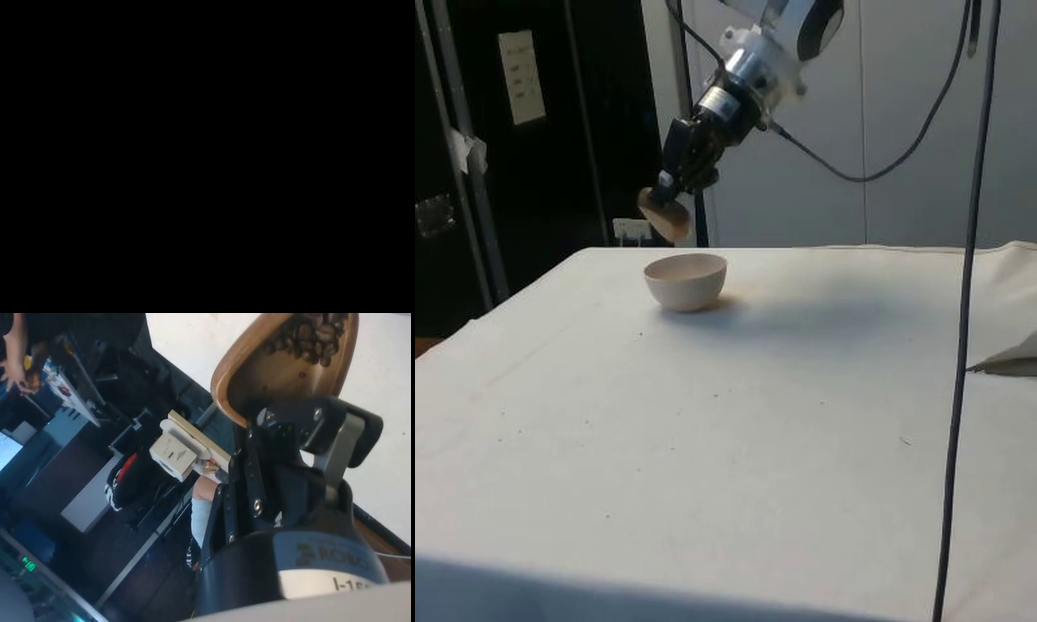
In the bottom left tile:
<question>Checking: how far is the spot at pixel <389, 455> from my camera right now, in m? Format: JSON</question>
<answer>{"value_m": 0.510}</answer>
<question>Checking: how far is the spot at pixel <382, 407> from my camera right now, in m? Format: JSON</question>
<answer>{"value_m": 0.439}</answer>
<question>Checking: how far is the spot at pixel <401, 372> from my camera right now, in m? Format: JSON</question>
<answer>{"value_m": 0.375}</answer>
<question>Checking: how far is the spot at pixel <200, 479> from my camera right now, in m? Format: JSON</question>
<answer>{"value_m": 1.830}</answer>
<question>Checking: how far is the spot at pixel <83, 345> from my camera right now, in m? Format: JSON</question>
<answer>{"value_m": 2.738}</answer>
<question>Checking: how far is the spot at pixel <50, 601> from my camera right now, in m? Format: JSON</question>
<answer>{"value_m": 4.053}</answer>
